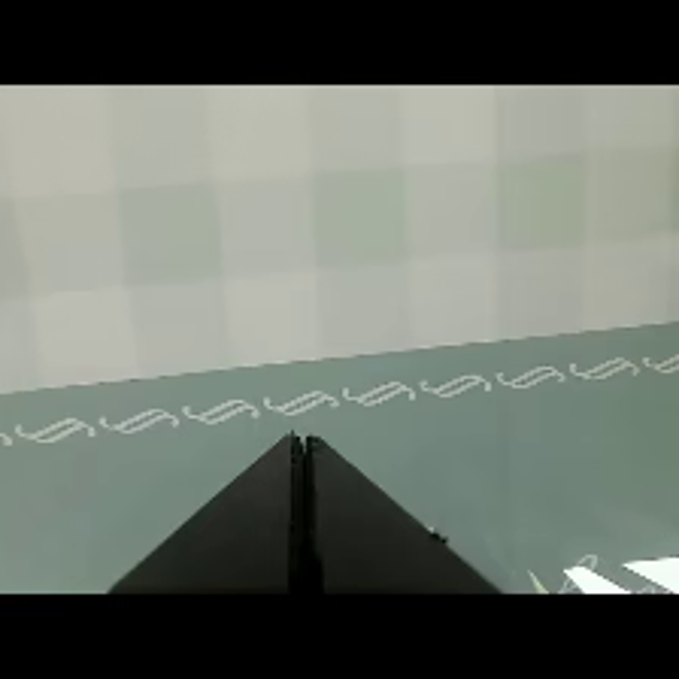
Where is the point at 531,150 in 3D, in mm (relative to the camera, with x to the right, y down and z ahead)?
(93, -87, 313)

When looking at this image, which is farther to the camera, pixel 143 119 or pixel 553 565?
pixel 553 565

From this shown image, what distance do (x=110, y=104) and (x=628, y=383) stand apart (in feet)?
0.852

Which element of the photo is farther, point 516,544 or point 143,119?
point 516,544

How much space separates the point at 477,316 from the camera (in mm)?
325

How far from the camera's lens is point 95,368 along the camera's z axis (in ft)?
1.016

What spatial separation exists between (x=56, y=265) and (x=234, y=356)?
83 millimetres

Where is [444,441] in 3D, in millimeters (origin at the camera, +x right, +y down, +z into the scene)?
(59, 41, 335)

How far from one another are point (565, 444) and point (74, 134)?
256 millimetres

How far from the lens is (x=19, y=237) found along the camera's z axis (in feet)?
0.970

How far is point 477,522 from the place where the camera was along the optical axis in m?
0.345

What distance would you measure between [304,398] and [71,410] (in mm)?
100

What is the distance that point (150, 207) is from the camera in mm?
299

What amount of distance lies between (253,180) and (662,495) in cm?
24.6

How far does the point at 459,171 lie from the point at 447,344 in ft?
0.247

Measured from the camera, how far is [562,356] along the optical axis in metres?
0.334

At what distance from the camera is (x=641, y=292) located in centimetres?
33.2

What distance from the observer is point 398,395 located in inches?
12.91

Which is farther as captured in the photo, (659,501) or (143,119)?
(659,501)

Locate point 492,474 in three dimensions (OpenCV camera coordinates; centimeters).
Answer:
(8.2, 5.8, 34.1)

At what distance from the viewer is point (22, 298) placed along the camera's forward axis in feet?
0.986
